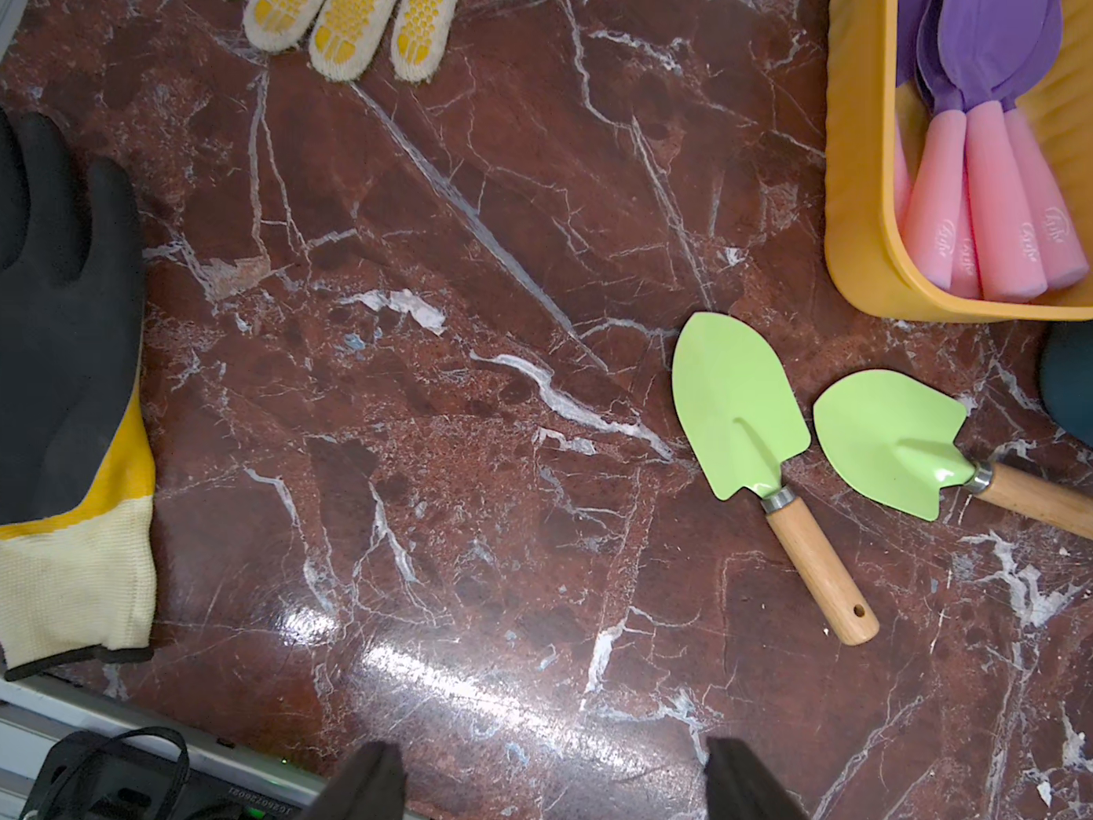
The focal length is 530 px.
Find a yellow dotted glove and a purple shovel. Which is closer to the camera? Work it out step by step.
Yellow dotted glove: pixel (274, 37), depth ~ 26.6 cm
Purple shovel: pixel (986, 31), depth ~ 29.5 cm
Depths: 26.6 < 29.5
Closer: yellow dotted glove
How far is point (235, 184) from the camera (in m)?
0.270
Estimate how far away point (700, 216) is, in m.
0.305
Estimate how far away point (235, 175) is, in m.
0.270
